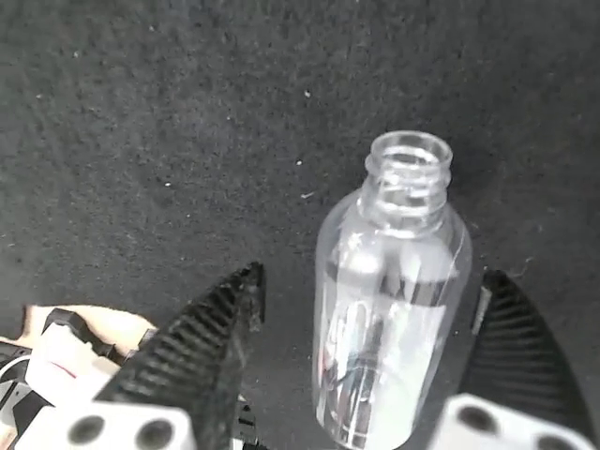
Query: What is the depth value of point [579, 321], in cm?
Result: about 14.4 cm
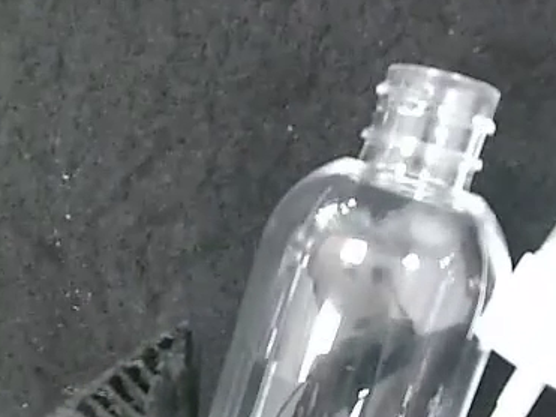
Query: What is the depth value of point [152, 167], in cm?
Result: about 14.9 cm
